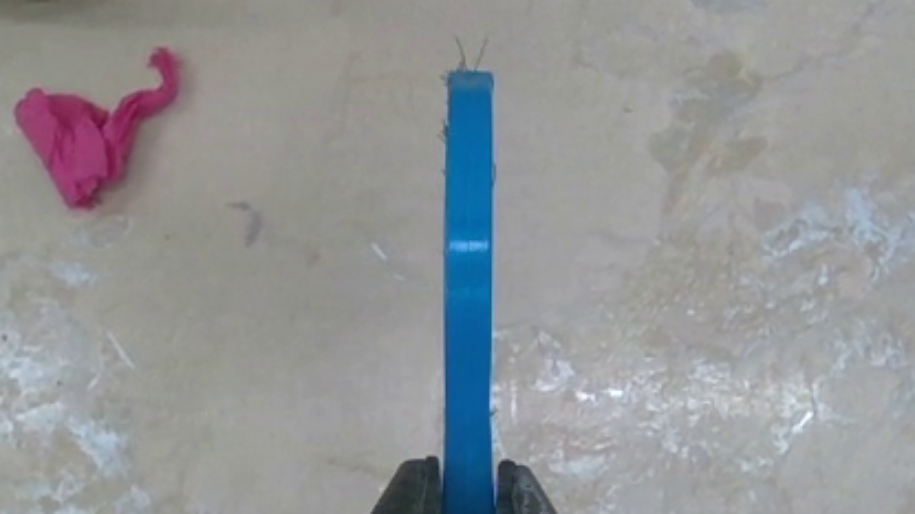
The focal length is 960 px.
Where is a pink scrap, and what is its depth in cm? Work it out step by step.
Pixel: (82, 135)
Edge pixels: (40, 161), (177, 77)
Span in the image = sqrt((177 - 40)^2 + (161 - 77)^2) = 161 px
Real span ≈ 6.6 cm
Distance = focal length * real span / span in the image = 960 * 6.6 / 161 = 39.4 cm
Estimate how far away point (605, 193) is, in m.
0.399
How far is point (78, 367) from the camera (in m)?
0.395
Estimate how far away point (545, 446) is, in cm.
38.8
